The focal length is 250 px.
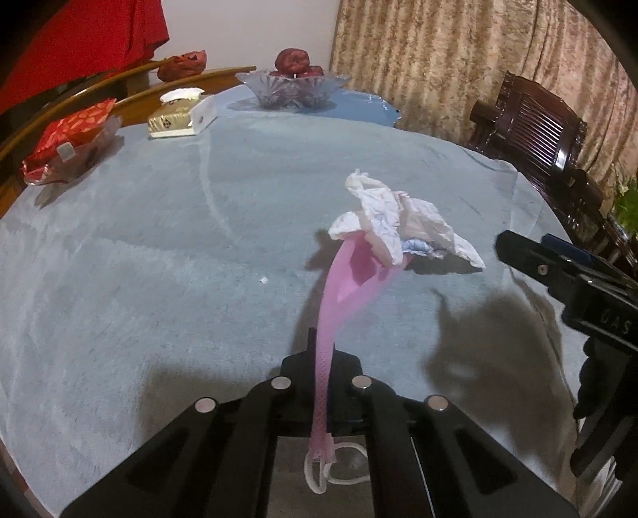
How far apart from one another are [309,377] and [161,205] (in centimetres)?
22.2

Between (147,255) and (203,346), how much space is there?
0.10 metres

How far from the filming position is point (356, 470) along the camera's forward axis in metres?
0.09

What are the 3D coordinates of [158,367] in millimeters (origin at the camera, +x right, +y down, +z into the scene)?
(-93, 56, 112)

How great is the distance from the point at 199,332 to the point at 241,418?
0.280ft

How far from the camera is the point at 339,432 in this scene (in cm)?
6.8

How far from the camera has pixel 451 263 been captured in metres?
0.18

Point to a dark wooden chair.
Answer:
[530, 123]

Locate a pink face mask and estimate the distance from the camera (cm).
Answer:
[339, 290], 13.1 cm

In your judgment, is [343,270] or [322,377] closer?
[322,377]

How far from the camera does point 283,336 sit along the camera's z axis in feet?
0.44

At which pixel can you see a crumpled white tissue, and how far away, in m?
(394, 222), 0.143 m

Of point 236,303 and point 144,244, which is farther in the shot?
point 144,244

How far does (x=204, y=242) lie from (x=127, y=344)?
0.10m

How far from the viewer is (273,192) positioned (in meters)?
0.22

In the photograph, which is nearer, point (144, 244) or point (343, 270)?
point (343, 270)

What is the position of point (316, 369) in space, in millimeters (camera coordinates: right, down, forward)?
(-1, 38, 88)

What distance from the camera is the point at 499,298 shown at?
164mm

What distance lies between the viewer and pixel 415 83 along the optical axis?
4.745ft

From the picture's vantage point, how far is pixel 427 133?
1679 millimetres
